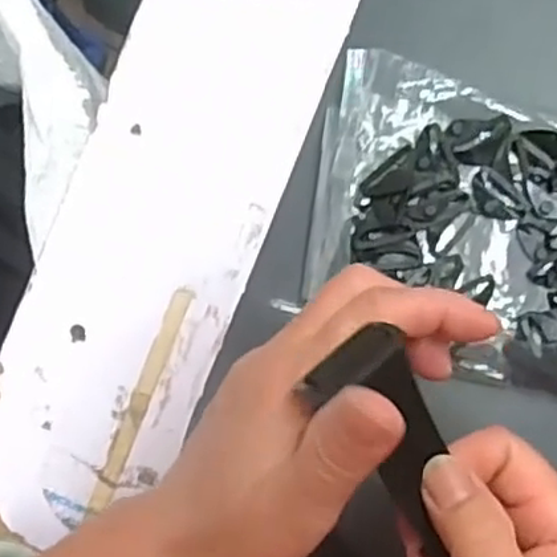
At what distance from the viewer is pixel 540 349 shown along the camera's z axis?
38.3 centimetres

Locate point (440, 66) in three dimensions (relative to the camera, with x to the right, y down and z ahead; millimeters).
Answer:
(79, -102, 412)

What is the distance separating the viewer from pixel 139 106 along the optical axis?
0.422 meters

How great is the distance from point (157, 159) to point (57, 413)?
137 mm

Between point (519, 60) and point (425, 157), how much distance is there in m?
0.069

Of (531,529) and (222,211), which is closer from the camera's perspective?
(531,529)

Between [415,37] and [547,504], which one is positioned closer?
[547,504]

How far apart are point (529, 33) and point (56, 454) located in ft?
1.023

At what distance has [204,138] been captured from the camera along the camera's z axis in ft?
1.374

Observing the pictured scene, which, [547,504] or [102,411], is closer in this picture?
[547,504]

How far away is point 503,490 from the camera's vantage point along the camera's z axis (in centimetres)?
27.2

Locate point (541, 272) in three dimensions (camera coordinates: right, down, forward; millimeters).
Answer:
(125, -3, 389)

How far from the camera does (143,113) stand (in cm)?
42.2

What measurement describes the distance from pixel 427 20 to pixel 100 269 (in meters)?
0.201

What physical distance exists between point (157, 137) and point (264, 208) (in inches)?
2.54

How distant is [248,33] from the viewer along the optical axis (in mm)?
418

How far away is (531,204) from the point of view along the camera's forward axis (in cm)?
39.0

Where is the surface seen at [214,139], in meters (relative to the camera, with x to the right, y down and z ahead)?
(-0.032, -0.068, 0.419)

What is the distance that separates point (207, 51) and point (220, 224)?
85mm

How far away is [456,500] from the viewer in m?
0.259

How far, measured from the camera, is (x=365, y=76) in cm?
37.7
